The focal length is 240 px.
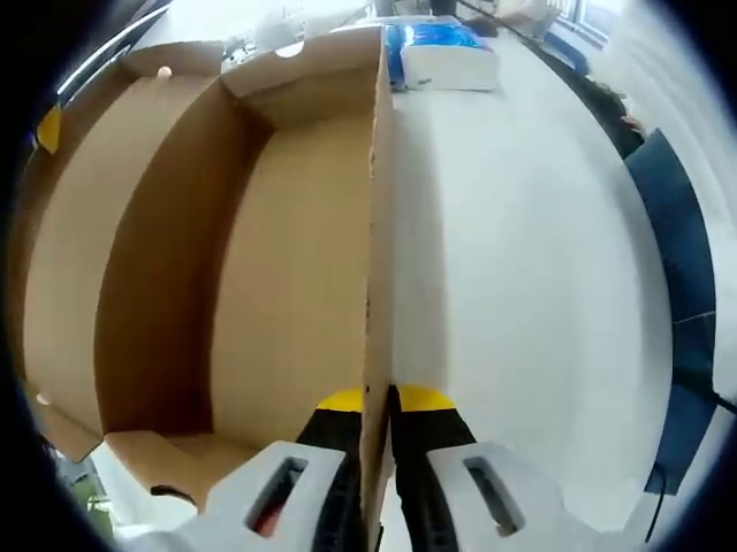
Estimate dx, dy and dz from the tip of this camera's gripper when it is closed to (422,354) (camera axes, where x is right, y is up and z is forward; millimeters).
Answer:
(26, 9, 4)

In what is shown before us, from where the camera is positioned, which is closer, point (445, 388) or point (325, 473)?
point (325, 473)

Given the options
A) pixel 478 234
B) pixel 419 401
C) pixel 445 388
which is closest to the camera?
pixel 419 401

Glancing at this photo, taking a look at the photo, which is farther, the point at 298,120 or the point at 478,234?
the point at 298,120

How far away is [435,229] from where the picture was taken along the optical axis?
149 millimetres

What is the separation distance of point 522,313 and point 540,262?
1.48 inches

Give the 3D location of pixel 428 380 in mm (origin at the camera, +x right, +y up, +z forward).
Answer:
(27, -55, 123)

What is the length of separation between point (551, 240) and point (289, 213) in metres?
0.188

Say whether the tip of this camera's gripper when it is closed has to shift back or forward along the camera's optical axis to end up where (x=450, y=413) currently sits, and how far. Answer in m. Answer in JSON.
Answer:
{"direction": "back", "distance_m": 0.047}

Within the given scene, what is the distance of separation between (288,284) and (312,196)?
67mm

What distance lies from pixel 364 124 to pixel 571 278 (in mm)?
203

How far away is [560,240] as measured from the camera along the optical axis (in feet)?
0.442

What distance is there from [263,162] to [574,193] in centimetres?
27.3

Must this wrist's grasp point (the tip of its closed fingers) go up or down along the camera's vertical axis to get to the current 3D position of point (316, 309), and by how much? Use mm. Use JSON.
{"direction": "up", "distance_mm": 32}

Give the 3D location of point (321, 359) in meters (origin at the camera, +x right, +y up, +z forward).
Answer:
(-0.034, -0.046, 0.133)

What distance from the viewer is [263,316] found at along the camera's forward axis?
14.6 centimetres

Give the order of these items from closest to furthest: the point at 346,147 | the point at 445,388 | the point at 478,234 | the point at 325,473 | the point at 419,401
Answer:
1. the point at 325,473
2. the point at 419,401
3. the point at 445,388
4. the point at 478,234
5. the point at 346,147

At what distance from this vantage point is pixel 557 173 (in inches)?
5.96

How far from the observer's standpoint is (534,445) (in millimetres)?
98

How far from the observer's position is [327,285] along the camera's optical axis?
0.146 meters

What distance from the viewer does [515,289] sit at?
13.1cm

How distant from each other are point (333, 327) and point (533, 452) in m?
0.149

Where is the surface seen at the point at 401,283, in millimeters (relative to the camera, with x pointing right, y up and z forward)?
(12, -2, 142)

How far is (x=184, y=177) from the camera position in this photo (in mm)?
128

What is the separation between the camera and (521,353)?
119 millimetres

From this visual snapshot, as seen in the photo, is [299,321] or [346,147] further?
[346,147]

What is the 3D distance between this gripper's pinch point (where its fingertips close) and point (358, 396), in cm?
3.1
